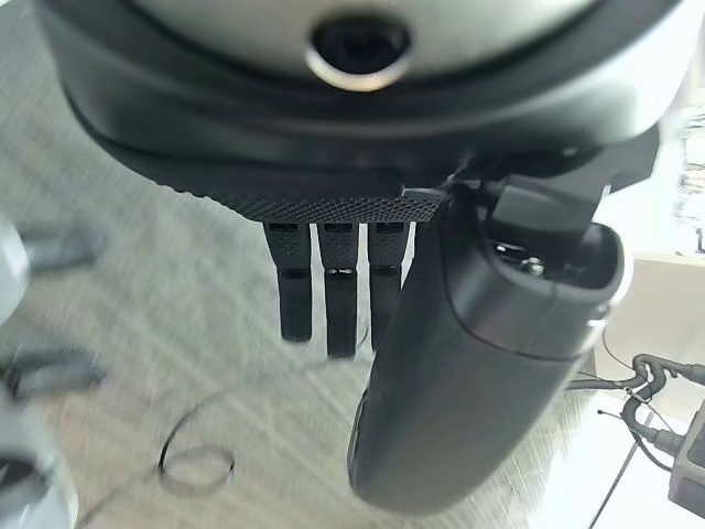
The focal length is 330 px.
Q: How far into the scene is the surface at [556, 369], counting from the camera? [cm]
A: I'd say 5.3 centimetres.
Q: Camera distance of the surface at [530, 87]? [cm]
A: The surface at [530, 87] sits about 4.2 centimetres away.
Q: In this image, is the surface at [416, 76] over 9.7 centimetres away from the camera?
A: No.
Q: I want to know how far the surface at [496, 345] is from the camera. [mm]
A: Its depth is about 53 millimetres.
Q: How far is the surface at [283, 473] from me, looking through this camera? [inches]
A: The depth is 35.1 inches.
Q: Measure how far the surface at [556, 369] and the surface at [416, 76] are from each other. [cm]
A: Close to 4.9 centimetres.
